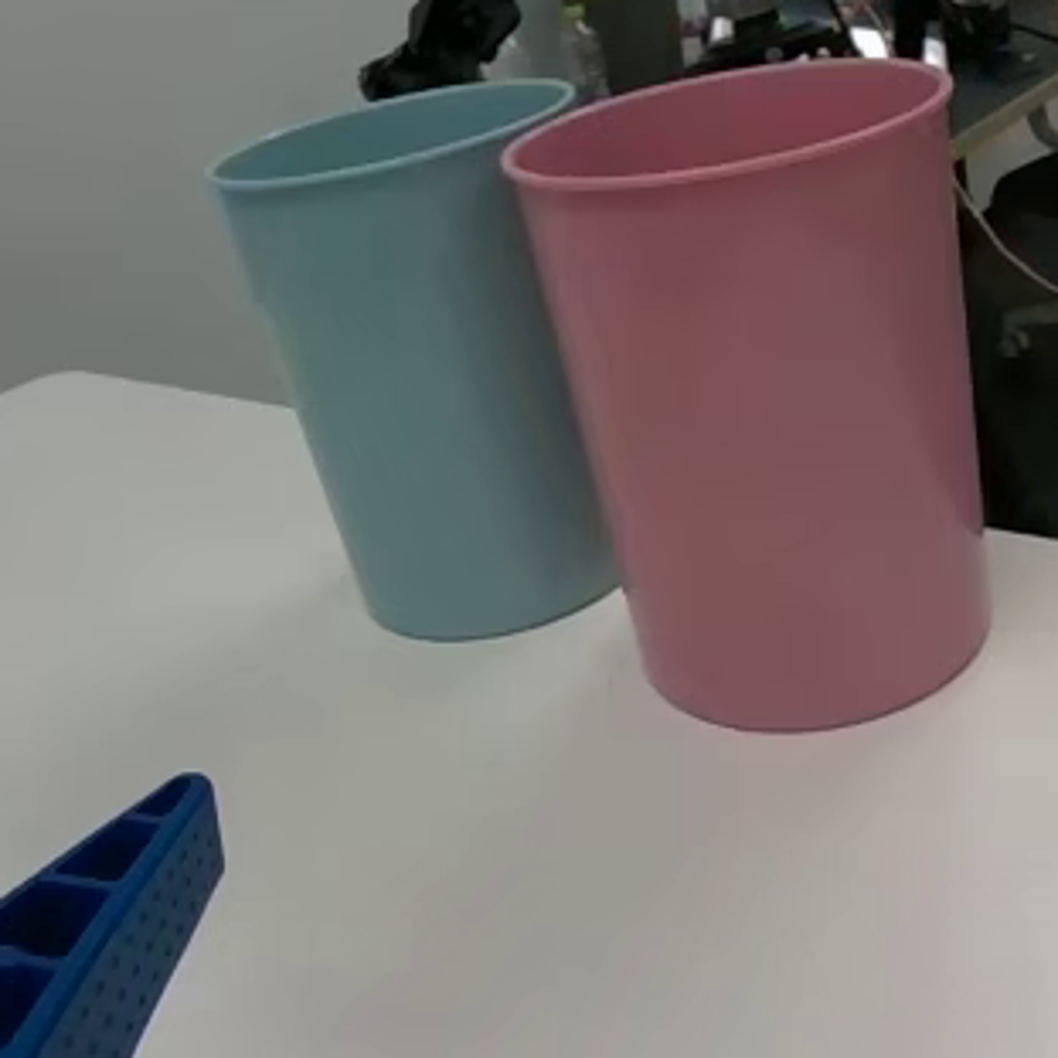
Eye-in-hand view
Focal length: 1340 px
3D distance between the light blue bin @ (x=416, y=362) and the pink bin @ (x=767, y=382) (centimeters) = 17.6
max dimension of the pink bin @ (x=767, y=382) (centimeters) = 27.0
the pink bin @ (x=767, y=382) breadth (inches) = 5.7
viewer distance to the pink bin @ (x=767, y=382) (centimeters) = 44.5
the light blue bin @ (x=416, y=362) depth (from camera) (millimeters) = 552
